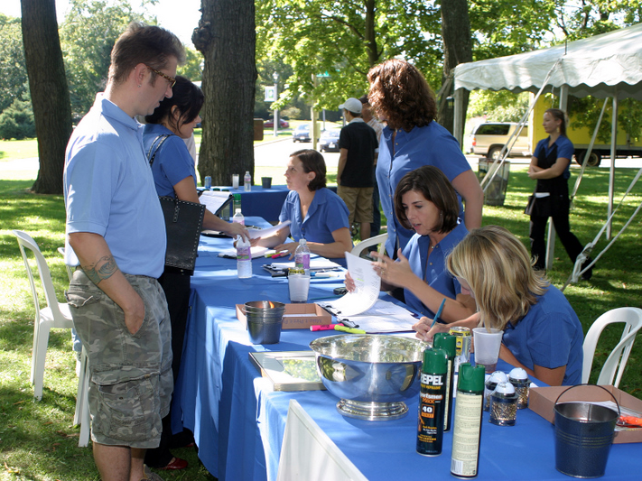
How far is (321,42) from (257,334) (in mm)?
15639

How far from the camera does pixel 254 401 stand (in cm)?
173

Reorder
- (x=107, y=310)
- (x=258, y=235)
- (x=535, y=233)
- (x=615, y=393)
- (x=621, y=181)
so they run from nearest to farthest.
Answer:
(x=615, y=393), (x=107, y=310), (x=258, y=235), (x=535, y=233), (x=621, y=181)

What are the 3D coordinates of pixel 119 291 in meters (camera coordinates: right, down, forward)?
(-0.61, 0.15, 1.85)

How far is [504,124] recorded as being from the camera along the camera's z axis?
2390 centimetres

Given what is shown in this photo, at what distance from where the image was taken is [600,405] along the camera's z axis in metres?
1.25

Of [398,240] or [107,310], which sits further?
[398,240]

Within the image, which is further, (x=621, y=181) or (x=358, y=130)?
(x=621, y=181)

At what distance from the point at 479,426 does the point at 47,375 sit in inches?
128

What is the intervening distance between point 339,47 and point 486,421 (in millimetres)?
16206

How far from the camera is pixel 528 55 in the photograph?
601 cm

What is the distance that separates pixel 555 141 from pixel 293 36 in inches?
472

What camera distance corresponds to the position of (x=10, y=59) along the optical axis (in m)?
43.7

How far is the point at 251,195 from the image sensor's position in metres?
6.80

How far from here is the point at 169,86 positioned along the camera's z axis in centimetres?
204

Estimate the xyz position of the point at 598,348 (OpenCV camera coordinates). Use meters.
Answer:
(1.95, 0.76, 4.38)

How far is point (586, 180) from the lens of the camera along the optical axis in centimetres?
1618

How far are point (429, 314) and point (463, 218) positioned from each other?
654mm

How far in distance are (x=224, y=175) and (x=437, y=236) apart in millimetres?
4869

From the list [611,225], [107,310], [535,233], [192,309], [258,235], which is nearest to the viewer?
[107,310]

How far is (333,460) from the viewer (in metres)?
1.25

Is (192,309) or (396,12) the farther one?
(396,12)

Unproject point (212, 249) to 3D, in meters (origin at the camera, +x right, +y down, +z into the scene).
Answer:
(-0.69, 0.06, 3.90)
